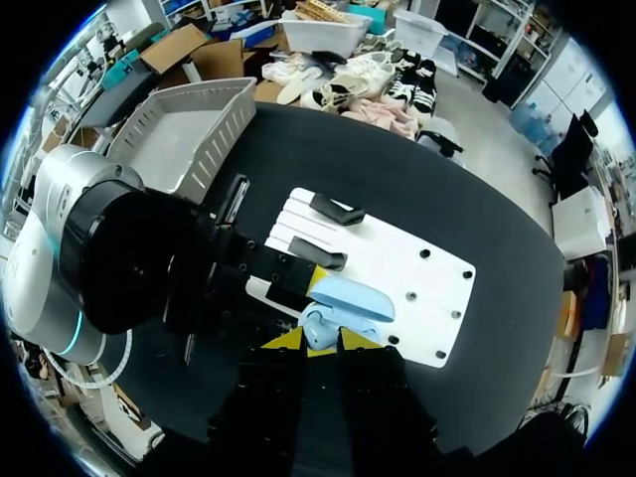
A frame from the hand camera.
### The case seen at column 348, row 296 — depth? Measure in meters.
0.11 meters.

### For my depth test, please say which of the small light blue earbud seen at column 320, row 326 and pixel column 476, row 299 is the farther object.
Pixel column 476, row 299.

### How far do you reckon the case seen at column 348, row 296 is from the small light blue earbud seen at column 320, row 326? Measure in meters.
0.02 meters.

### which is nearer, pixel column 493, row 212 or pixel column 405, row 79
Pixel column 493, row 212.

### camera to pixel column 303, row 268 distance pls
Measure in meters.
0.12 meters.

